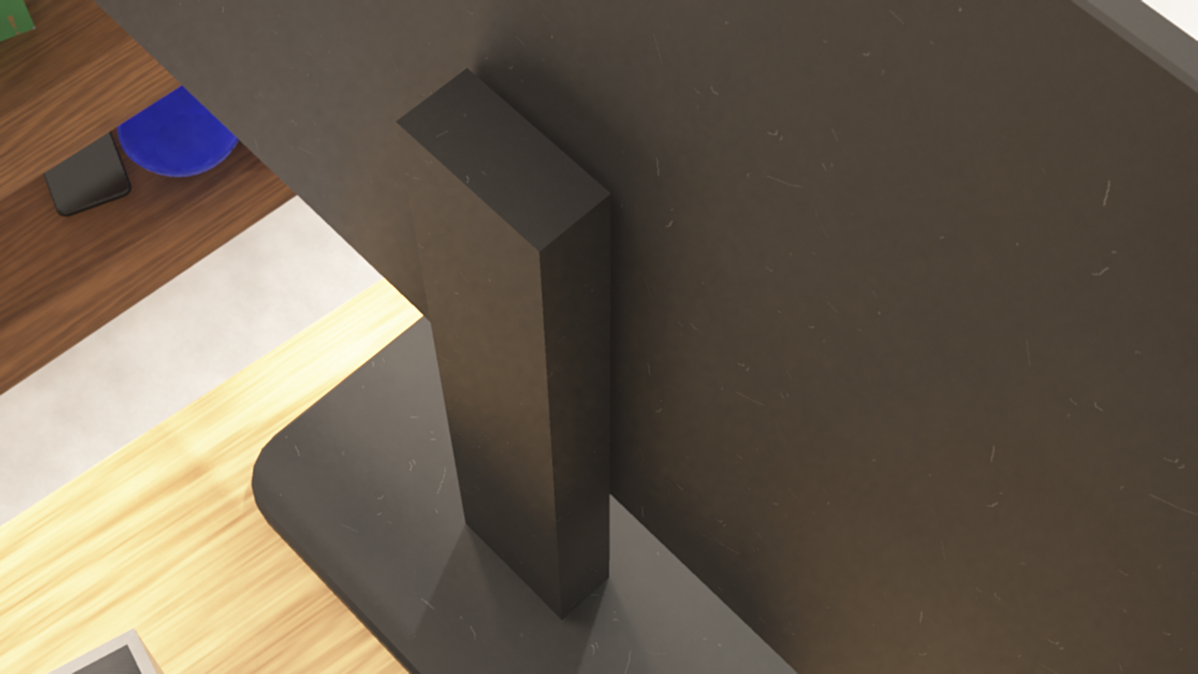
Q1. Can you tell me whether the surface at (805,89) or the surface at (148,64) is closer to the camera?
A1. the surface at (805,89)

Q2. how far away is the surface at (122,39) from the camera in this shot
(Unit: centimetres) No need to be exact. Don't use digits.
A2. one hundred sixty centimetres

Q3. Say the depth of the surface at (757,611). (Unit: centimetres) No need to be exact. Don't use digits.
A3. sixty centimetres

Q4. Let me know the depth of the surface at (131,12). (Unit: centimetres) No need to be exact. Don't use digits.
A4. seventy-one centimetres

